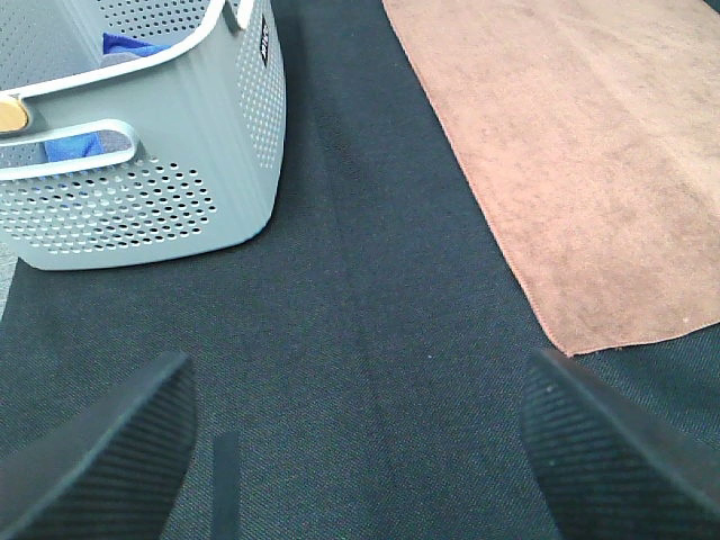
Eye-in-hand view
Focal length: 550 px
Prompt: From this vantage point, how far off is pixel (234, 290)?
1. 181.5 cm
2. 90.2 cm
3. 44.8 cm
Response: 3.

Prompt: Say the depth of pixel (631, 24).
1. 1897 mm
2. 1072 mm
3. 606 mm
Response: 3.

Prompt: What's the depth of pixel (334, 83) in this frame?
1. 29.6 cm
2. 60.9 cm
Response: 2.

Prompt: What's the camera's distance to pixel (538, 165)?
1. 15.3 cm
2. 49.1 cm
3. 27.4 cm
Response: 2.

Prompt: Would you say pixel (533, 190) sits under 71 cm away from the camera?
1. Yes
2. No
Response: 1.

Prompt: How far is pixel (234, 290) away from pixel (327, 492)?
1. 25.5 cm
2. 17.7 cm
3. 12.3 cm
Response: 2.

